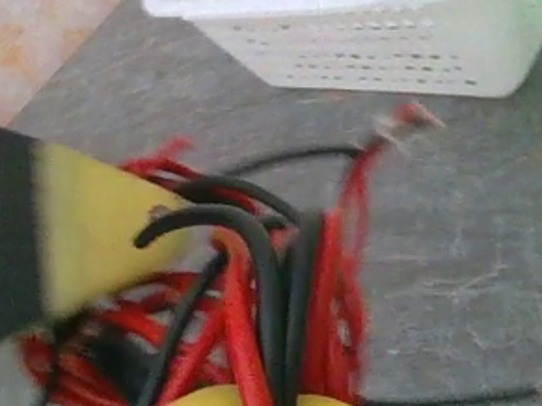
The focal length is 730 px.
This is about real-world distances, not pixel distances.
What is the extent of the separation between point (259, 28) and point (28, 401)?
0.255m

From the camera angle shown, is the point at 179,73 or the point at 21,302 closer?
the point at 21,302

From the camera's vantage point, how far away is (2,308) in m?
0.144

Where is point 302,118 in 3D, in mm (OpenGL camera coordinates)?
(21, 56, -481)

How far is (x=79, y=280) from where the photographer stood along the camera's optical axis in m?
0.151

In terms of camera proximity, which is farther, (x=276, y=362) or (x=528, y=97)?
(x=528, y=97)

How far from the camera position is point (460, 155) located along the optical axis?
0.389m

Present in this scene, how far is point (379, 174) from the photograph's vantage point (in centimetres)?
41.0

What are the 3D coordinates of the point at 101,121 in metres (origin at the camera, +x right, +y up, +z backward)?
(-0.145, 0.070, -0.622)

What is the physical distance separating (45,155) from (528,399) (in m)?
0.217

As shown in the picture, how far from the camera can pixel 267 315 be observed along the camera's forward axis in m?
0.087

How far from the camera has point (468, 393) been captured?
30.0cm

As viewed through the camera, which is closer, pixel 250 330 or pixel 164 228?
pixel 250 330

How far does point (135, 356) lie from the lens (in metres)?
0.161

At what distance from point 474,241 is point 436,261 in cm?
2.0

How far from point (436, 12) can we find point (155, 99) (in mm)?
318

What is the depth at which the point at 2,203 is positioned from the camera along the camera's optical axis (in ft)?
0.480
